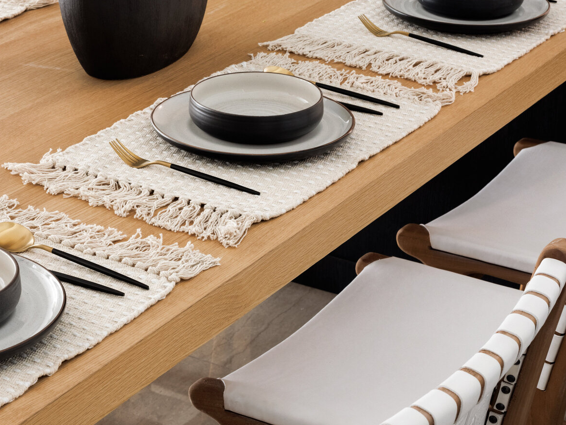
1. How far is the gold fork at <172, 167> from me, looking through this camera?
about 2.27 m
